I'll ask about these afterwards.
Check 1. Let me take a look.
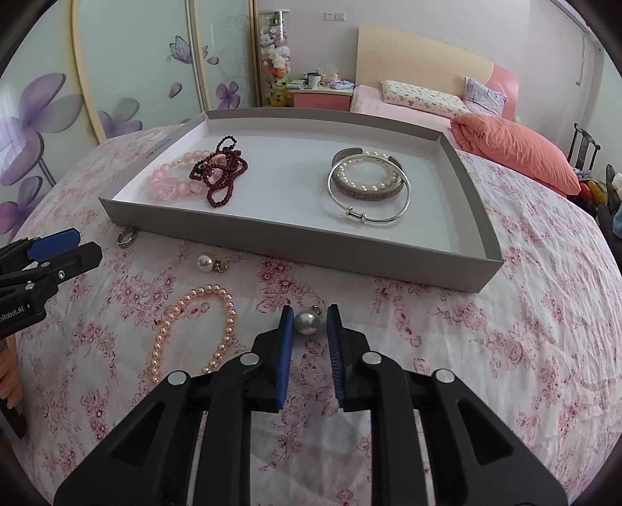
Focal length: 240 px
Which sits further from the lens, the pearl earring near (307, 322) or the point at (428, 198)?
The point at (428, 198)

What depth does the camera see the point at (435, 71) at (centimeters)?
About 134.0 cm

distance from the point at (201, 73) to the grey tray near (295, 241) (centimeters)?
About 158.8 cm

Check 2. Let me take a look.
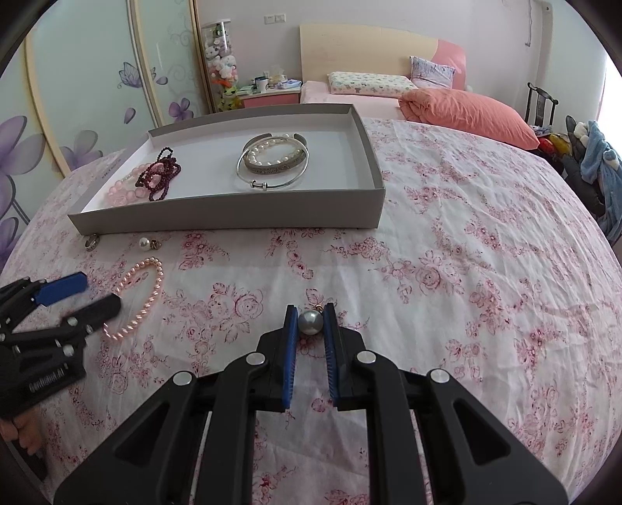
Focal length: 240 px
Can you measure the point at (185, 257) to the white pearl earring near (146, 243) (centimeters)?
About 4.3 cm

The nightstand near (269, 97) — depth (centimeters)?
About 156.4 cm

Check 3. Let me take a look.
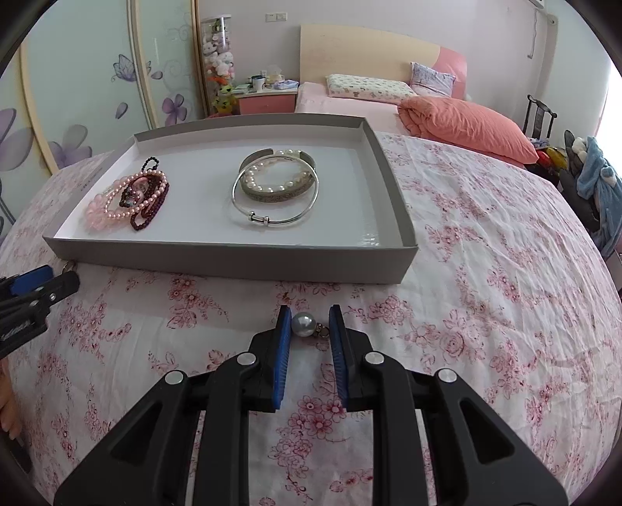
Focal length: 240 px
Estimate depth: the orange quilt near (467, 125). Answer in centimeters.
About 78.4 cm

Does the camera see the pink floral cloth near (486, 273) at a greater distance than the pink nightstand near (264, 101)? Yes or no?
No

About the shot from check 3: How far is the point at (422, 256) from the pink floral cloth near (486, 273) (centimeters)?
About 5.9 cm

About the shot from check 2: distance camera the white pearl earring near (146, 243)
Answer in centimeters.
About 16.4 cm

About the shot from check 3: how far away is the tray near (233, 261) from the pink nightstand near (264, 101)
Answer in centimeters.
About 185.6 cm

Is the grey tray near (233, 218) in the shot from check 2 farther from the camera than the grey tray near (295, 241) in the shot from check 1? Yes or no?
Yes

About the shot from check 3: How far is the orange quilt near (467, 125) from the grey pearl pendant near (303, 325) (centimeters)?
About 113.6 cm

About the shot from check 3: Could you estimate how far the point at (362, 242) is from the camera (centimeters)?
About 16.5 cm

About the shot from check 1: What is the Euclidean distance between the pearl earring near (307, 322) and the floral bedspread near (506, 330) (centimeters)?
About 13.6 cm

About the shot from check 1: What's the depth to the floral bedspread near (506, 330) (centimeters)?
About 11.7 cm

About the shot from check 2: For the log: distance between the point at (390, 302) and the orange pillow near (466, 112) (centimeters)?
About 113.1 cm

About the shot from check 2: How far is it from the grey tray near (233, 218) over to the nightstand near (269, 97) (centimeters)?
About 184.6 cm

